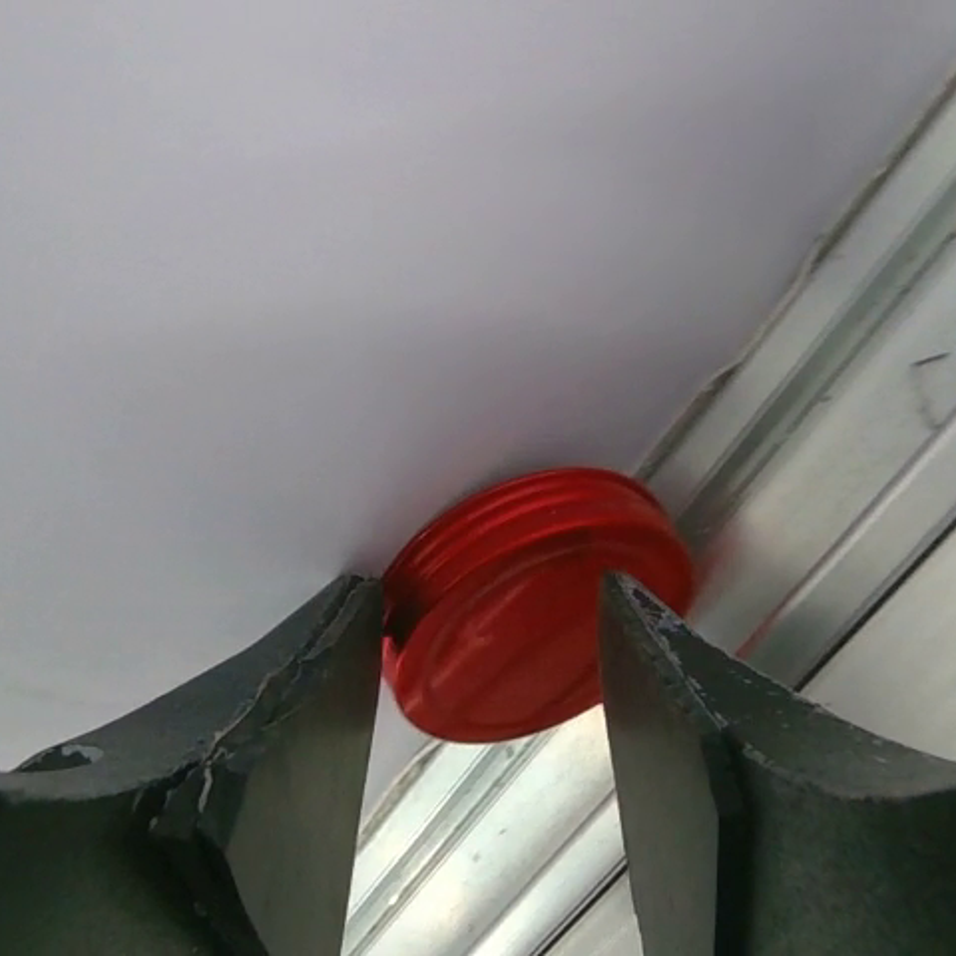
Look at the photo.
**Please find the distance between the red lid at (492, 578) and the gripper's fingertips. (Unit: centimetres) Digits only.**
1.1

